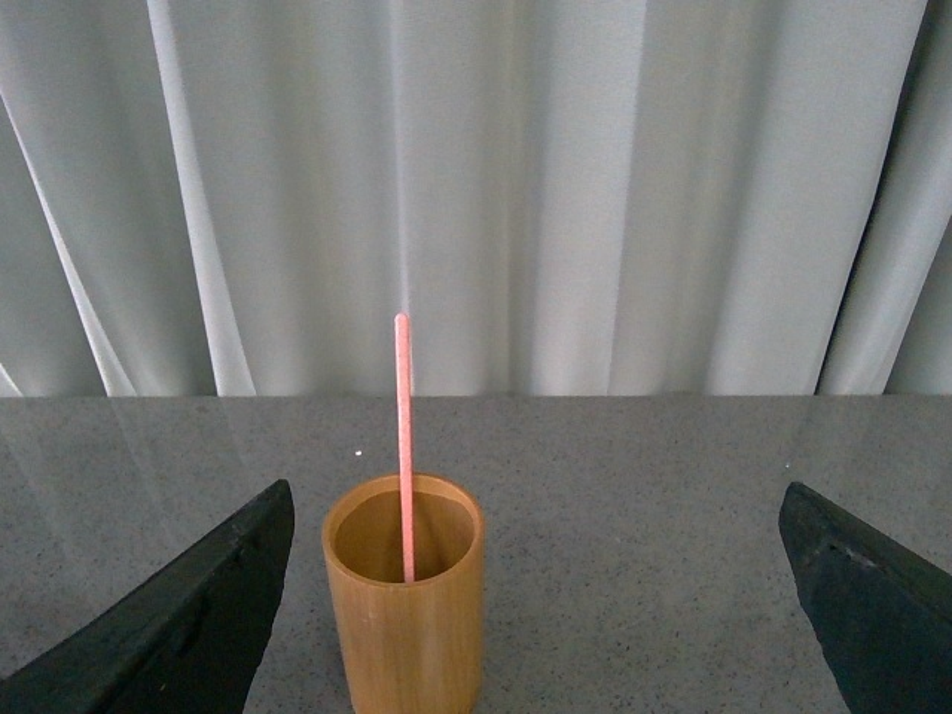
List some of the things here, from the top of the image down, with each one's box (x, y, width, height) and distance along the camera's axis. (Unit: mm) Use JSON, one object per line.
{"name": "gray curtain", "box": [0, 0, 952, 396], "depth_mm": 516}
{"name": "pink straw", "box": [394, 312, 21, 271], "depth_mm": 324}
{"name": "brown cup", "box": [321, 473, 164, 241], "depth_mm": 284}

